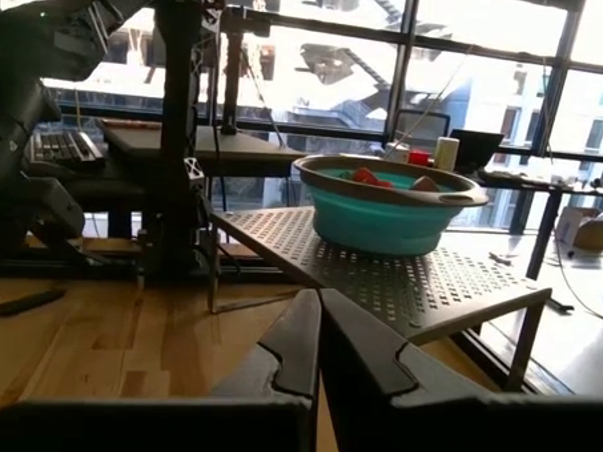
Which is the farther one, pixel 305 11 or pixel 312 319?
pixel 305 11

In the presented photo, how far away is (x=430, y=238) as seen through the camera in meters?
0.440

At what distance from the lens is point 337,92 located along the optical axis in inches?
133.81

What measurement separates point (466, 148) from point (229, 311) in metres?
2.366

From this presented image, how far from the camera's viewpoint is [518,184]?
249.9 centimetres

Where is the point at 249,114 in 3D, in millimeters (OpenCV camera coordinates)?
(-402, -853, 3300)

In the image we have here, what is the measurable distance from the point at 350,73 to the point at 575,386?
2.521 metres

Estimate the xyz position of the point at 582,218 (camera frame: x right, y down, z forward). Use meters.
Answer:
(2.426, -0.062, 3.809)

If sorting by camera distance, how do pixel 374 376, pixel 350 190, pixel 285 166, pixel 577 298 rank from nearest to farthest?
pixel 374 376 → pixel 350 190 → pixel 285 166 → pixel 577 298

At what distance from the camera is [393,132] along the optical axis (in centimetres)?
354.5

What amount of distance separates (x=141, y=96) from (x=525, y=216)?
3265mm

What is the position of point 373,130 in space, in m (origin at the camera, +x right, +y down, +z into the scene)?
(0.578, -0.771, 3.525)

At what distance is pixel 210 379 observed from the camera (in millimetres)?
442

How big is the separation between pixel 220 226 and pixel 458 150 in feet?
7.656

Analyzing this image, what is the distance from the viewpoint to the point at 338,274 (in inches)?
15.50

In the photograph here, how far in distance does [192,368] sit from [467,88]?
3.675 m

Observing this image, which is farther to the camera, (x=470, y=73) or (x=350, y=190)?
(x=470, y=73)

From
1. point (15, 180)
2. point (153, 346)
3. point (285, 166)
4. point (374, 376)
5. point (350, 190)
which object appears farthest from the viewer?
point (285, 166)

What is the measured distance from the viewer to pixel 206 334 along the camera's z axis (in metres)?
0.525

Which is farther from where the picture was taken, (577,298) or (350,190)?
(577,298)

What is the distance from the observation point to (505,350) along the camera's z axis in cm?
52.6

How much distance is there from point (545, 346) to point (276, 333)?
270.5 cm

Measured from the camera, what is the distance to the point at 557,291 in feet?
10.318
